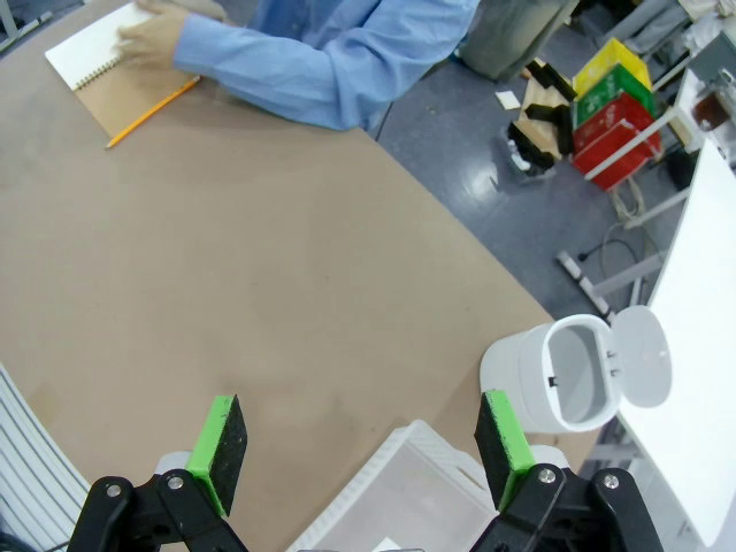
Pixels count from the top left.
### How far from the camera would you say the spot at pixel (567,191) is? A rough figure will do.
1.9 meters from the camera.

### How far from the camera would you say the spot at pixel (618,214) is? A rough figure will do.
About 2.0 meters.

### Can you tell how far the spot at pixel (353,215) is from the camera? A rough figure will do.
I'd estimate 0.6 meters.

